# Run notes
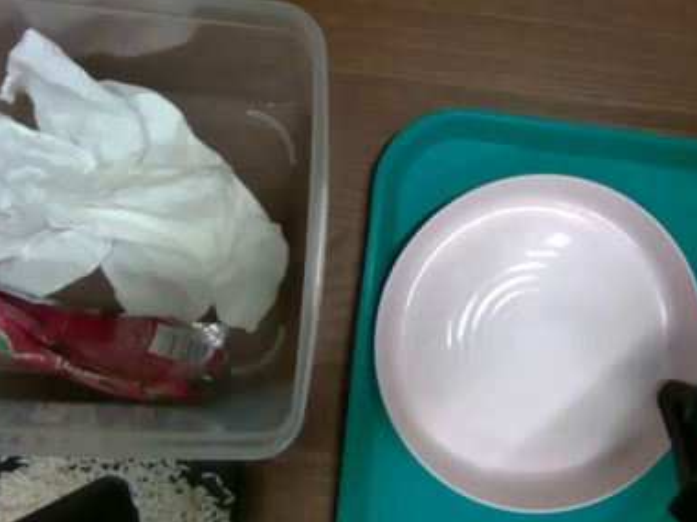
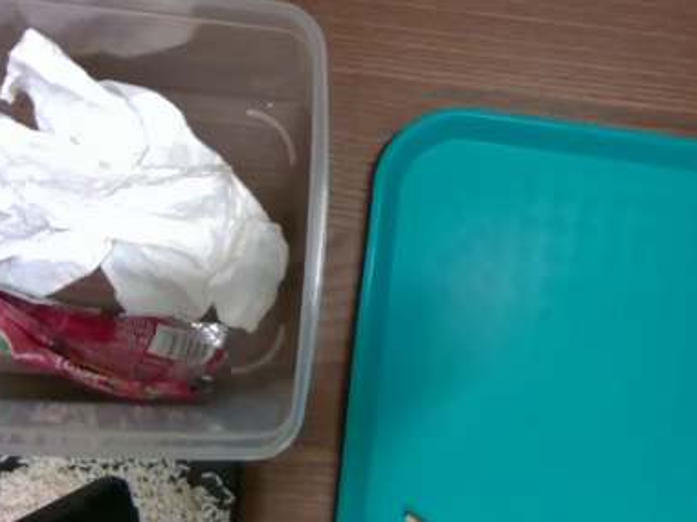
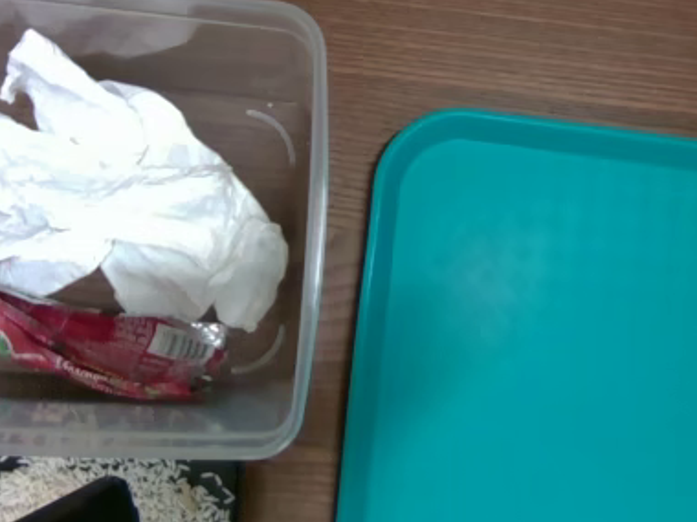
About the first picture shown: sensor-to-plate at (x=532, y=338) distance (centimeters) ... 34.4
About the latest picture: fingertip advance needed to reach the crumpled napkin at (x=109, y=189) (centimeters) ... 22.1
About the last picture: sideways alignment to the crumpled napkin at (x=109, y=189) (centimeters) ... left by 15.8
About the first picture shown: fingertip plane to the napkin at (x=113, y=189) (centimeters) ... 21.5
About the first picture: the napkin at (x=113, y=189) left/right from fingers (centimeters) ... left by 15.3
